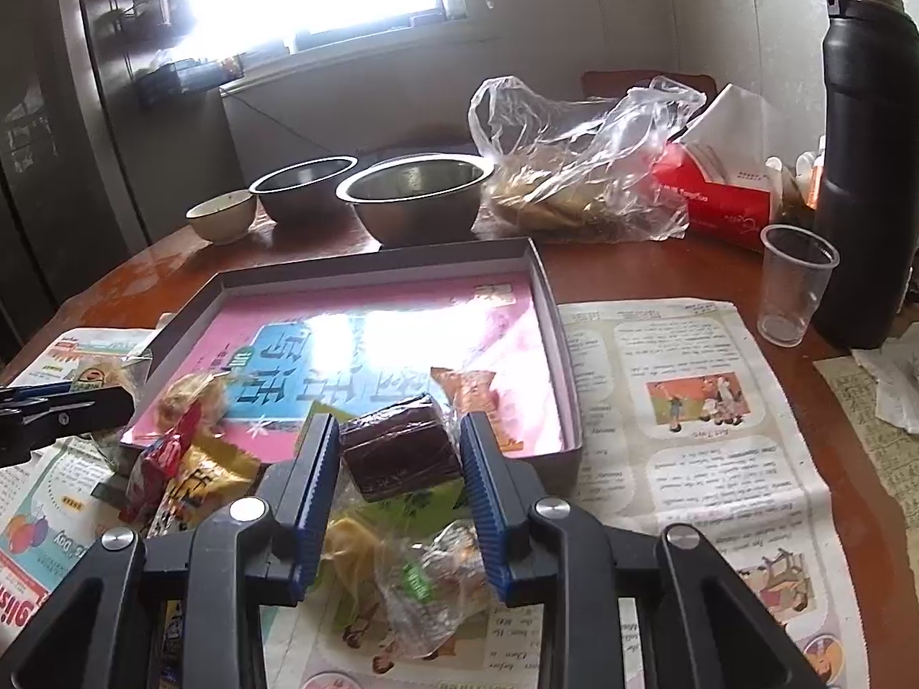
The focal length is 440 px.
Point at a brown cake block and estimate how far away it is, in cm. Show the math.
Position in the image: (404, 446)
Edges: (348, 470), (447, 432)
Size in pixels = sqrt((447 - 348)**2 + (470 - 432)**2) = 106 px
Real size ~ 2.8 cm
Distance = focal length * real size / size in pixels = 440 * 2.8 / 106 = 11.6 cm
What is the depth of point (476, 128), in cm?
39.5
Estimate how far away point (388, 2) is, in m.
1.194
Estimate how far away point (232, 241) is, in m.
0.619
